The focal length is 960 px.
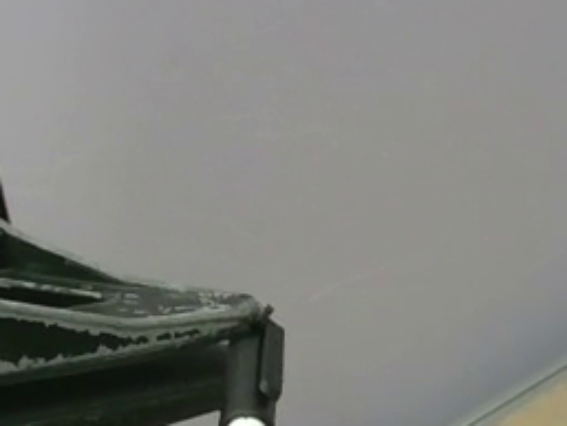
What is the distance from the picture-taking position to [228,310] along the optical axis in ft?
0.692

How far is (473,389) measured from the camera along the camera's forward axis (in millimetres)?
748

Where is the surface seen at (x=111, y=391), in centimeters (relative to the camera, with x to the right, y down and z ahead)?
(-3.8, 4.0, 21.0)

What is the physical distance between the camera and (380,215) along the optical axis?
0.680 meters

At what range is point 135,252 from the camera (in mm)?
619

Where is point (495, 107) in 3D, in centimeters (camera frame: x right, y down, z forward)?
(14.9, -7.3, 69.5)

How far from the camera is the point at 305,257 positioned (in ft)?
2.187

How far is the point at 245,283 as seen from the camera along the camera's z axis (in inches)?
25.73

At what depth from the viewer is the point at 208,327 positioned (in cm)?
20.9

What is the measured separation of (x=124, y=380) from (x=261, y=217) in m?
0.440

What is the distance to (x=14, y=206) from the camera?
1.913 feet

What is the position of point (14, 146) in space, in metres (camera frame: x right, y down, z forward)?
(-0.160, -0.038, 0.576)

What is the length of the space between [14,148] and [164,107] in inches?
3.74

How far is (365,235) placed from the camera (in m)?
0.680
